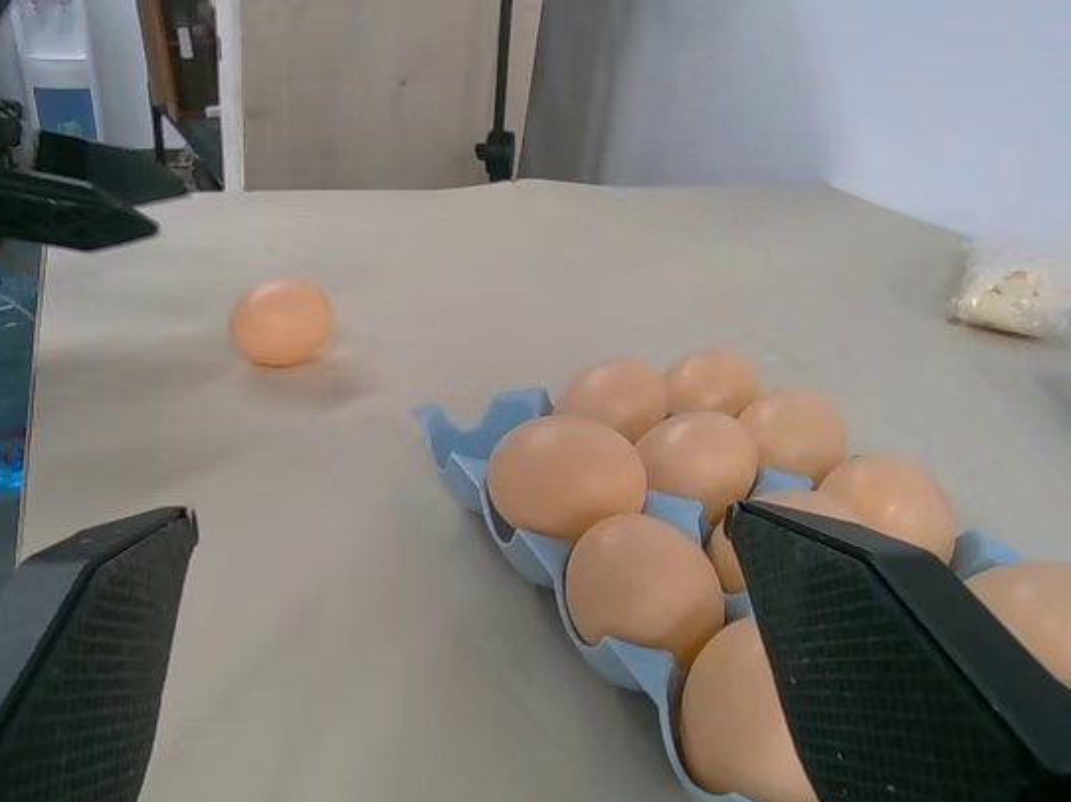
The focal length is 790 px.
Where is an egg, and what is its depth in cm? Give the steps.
Pixel: (282, 321)
Edge pixels: (230, 323), (333, 323)
Size in pixels = 333 - 230 = 103 px
Real size ≈ 4.9 cm
Distance from the camera = focal length × real size / size in pixels = 790 × 4.9 / 103 = 37.6 cm
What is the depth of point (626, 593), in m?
0.202
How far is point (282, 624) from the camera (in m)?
0.237
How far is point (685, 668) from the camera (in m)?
0.198
